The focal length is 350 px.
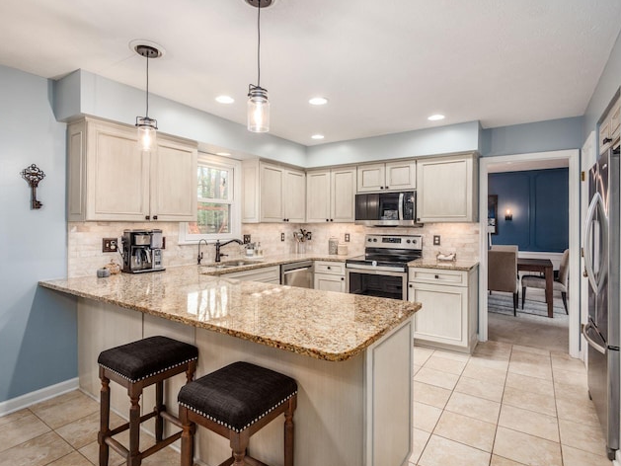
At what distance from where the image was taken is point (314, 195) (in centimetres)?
496

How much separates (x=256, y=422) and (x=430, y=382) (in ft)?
7.18

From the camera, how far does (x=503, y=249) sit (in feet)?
20.7

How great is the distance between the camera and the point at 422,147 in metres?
4.04

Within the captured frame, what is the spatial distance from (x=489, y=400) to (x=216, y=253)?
2.94 m

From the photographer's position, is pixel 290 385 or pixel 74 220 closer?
pixel 290 385

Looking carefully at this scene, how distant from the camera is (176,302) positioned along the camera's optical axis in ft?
6.20

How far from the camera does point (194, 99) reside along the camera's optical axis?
10.2 ft

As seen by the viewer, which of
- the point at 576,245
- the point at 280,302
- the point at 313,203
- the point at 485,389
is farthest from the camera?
the point at 313,203

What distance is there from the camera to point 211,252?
3999 millimetres

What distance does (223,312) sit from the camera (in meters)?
1.68

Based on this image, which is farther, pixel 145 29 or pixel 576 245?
pixel 576 245

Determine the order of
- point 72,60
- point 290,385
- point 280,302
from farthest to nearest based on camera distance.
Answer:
point 72,60 → point 280,302 → point 290,385

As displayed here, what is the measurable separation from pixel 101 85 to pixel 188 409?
2.45m

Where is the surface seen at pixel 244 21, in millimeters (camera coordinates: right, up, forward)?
(-361, 1152, 1924)

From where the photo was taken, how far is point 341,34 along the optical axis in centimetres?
206

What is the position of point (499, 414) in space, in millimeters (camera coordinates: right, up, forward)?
(1345, -1293, 2532)

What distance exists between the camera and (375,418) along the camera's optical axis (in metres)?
1.47

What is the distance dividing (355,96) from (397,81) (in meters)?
0.42

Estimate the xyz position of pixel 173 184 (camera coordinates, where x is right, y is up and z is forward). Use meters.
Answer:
(-1.26, 0.45, 3.23)

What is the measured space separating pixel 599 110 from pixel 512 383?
227cm

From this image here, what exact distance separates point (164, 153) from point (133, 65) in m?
0.83

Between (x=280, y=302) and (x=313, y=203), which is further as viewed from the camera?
(x=313, y=203)
